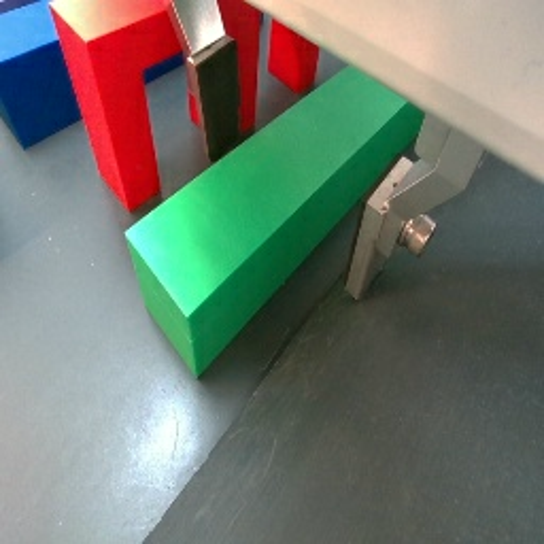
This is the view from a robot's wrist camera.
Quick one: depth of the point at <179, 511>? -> It's 10.2 cm away.
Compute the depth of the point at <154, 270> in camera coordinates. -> About 11.4 cm.
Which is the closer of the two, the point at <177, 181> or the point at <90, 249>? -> The point at <90, 249>, it seems.
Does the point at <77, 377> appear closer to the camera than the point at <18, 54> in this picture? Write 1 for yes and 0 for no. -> 1
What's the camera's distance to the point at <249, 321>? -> Estimated at 15.0 cm.
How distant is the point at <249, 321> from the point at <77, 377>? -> roughly 7.2 cm
